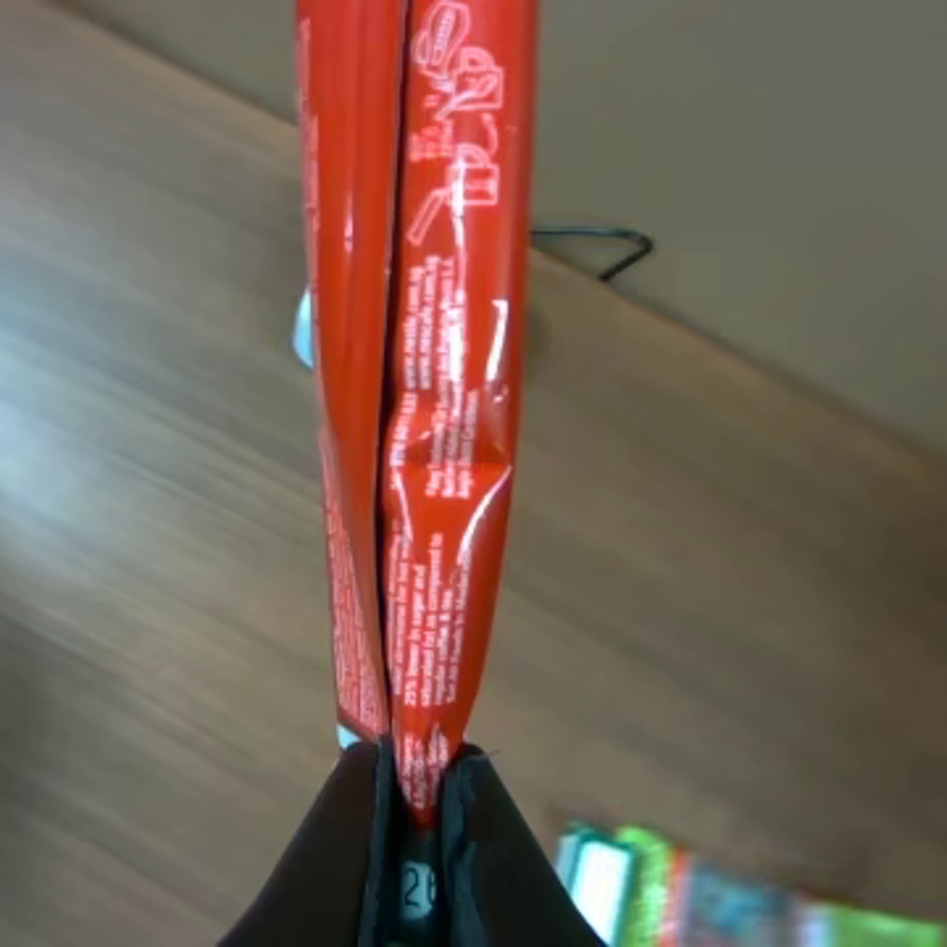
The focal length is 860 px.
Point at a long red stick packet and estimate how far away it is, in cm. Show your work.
Pixel: (416, 67)
Edges: (324, 414), (516, 414)
Span in the image = 516 - 324 = 192 px
True span ≈ 1.9 cm
Depth = focal length * true span / span in the image = 860 * 1.9 / 192 = 8.5 cm
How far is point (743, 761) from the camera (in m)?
0.502
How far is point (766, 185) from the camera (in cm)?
47.8
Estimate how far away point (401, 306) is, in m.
0.085
